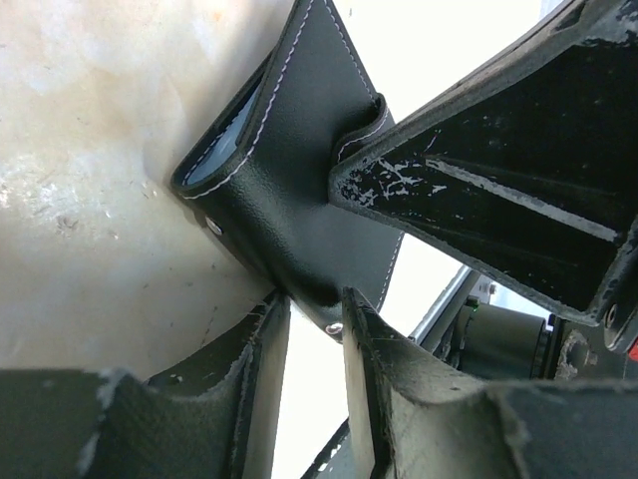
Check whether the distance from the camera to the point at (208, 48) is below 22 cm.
Yes
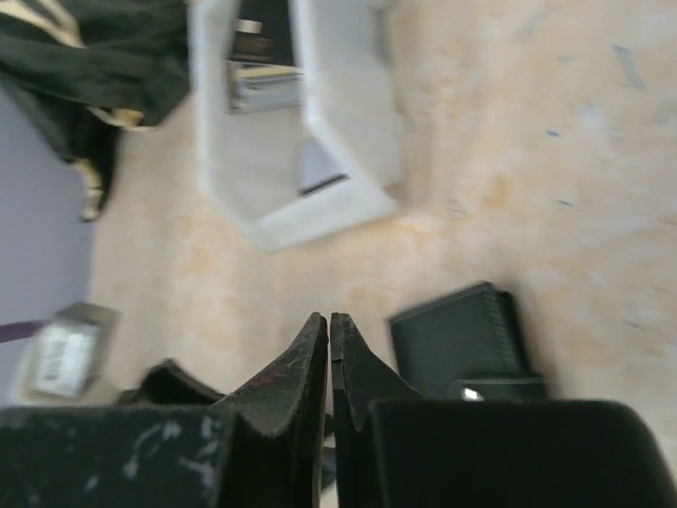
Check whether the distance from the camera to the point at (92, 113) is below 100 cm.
Yes
